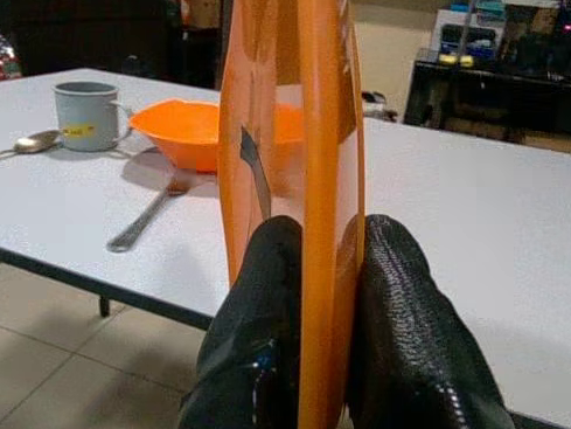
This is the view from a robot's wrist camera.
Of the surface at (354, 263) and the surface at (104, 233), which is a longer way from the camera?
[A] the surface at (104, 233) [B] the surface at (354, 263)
[A] the surface at (104, 233)

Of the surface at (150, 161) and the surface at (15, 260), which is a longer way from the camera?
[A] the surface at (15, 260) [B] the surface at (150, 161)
[B] the surface at (150, 161)

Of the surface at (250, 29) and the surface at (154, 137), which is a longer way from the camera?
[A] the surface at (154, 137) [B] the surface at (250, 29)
[A] the surface at (154, 137)

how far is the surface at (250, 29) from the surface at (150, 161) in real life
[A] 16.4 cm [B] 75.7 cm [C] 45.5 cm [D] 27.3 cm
[C] 45.5 cm

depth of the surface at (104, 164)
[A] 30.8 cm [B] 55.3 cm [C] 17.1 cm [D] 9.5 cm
[B] 55.3 cm

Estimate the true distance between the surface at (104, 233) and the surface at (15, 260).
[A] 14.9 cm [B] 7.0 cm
[B] 7.0 cm

